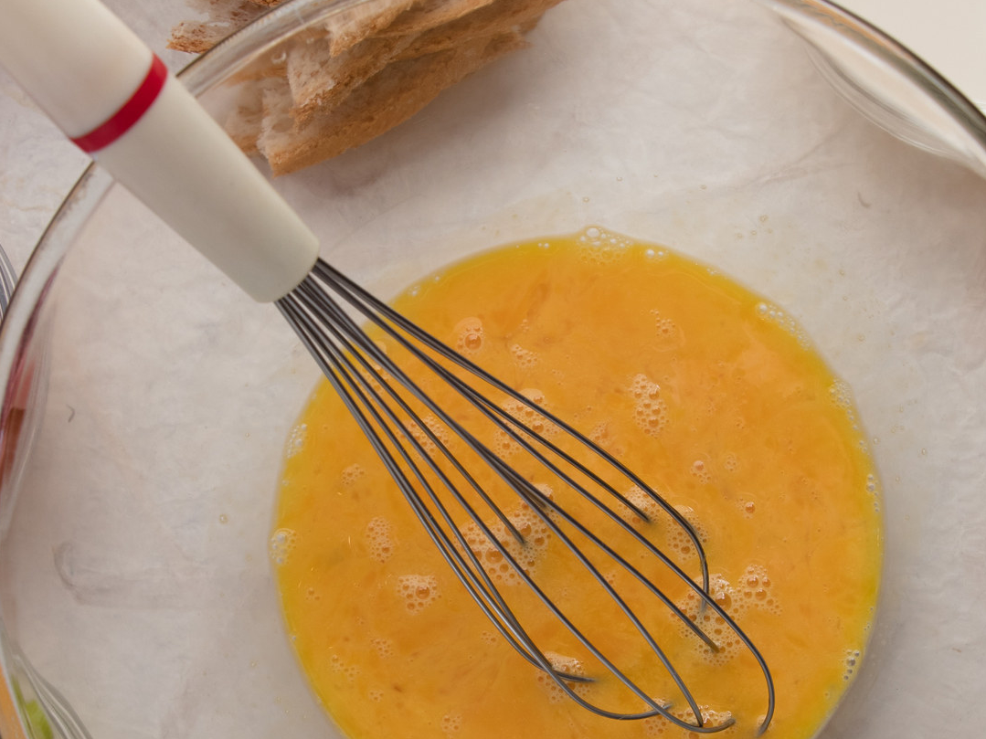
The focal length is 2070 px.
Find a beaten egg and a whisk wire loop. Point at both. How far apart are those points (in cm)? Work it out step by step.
Beaten egg: pixel (695, 451), depth ≈ 44.3 cm
Whisk wire loop: pixel (458, 492), depth ≈ 41.3 cm
Offset in the image plane ≈ 5.2 cm
Depth offset = 44.3 - 41.3 = 3.0 cm
Distance = √(offset in the image plane² + depth offset²) = √(5.2² + 3.0²) = 6.0 cm
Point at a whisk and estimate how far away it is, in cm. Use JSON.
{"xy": [373, 353], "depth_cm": 40.6}
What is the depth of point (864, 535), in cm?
44.7
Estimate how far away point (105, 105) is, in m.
0.302
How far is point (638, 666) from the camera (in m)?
0.440
